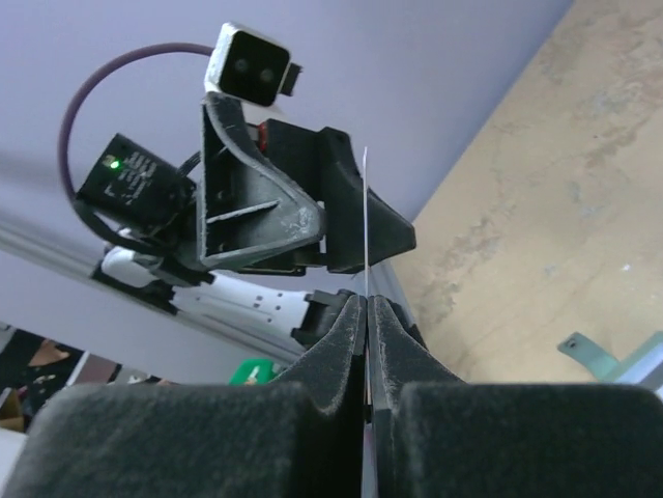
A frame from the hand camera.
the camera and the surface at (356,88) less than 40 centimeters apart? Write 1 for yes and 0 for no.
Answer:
0
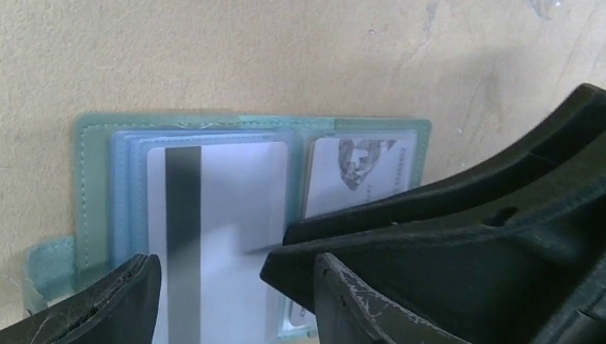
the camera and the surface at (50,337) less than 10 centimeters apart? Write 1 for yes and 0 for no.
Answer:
1
